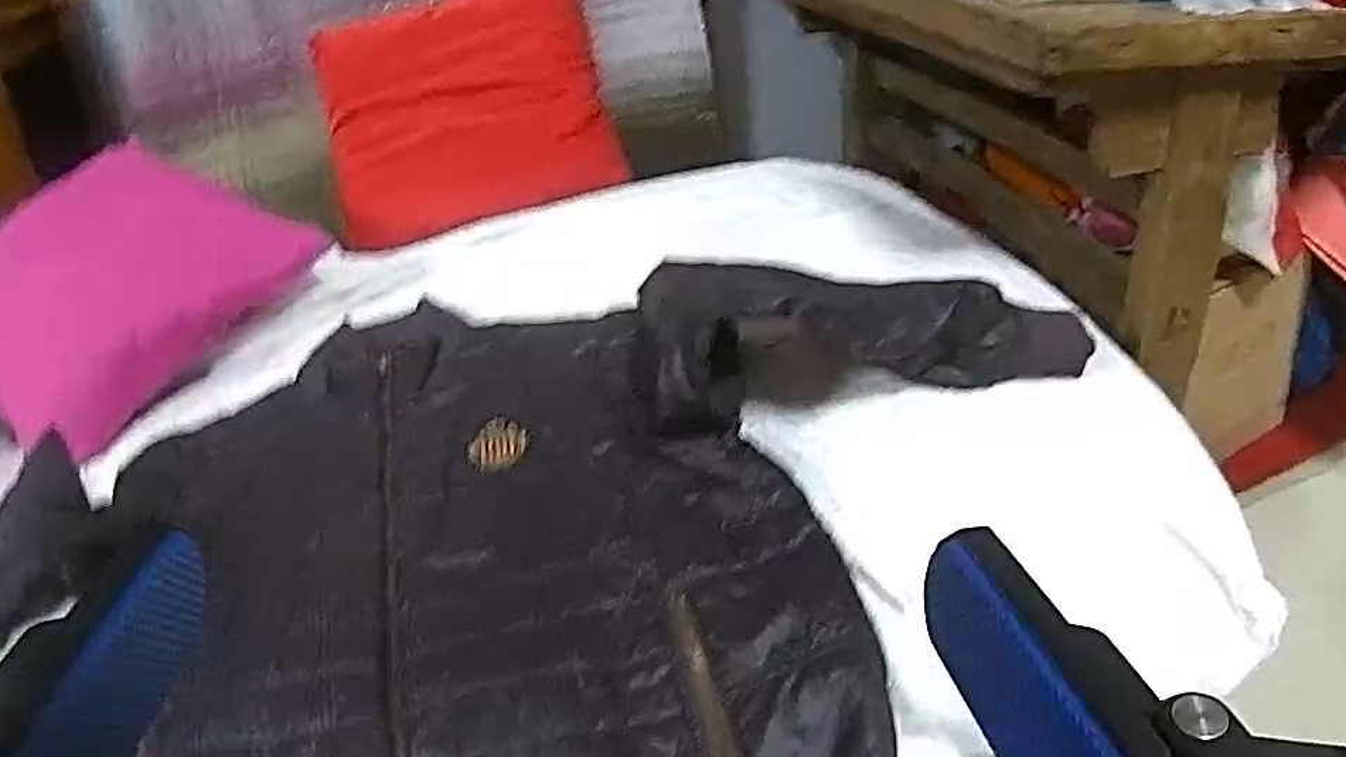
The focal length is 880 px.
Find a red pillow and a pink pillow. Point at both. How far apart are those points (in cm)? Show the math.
Red pillow: pixel (467, 109), depth ≈ 114.9 cm
Pink pillow: pixel (113, 280), depth ≈ 80.7 cm
Gap in the image plane ≈ 40.0 cm
Depth gap = 114.9 - 80.7 = 34.2 cm
Straight-line distance = √(gap in the image plane² + depth gap²) = √(40.0² + 34.2²) = 52.6 cm
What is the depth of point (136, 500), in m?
0.636
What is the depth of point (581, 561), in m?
0.504
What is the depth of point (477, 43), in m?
1.180
